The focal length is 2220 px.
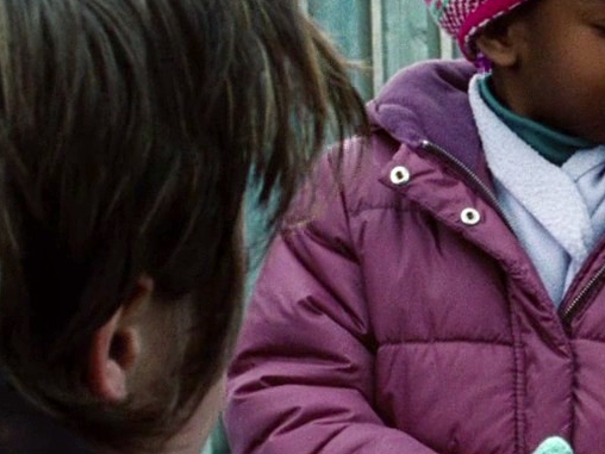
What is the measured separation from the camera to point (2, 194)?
4.56 feet

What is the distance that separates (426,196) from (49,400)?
1044mm

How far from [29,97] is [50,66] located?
23mm

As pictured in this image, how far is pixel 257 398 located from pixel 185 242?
94 cm

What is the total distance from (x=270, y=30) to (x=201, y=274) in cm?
17

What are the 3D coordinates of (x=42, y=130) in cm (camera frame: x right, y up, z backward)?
(-16, 6, -139)

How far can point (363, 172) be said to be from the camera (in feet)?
8.28

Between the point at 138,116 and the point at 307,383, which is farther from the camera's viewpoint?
the point at 307,383

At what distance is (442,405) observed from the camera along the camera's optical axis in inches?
93.4

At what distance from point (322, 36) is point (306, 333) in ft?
2.63

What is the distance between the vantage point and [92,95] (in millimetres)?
1400

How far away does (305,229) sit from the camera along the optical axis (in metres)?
2.51

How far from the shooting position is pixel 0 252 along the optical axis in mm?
1388

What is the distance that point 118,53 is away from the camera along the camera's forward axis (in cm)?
142

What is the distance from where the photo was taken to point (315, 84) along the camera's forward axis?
1.57m

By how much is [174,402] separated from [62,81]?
0.26 metres

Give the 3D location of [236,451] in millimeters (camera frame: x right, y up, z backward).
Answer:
(-72, -248, -2492)

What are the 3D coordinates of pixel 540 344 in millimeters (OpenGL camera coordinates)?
(253, -126, -2373)

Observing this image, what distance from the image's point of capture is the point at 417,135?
2.49 m
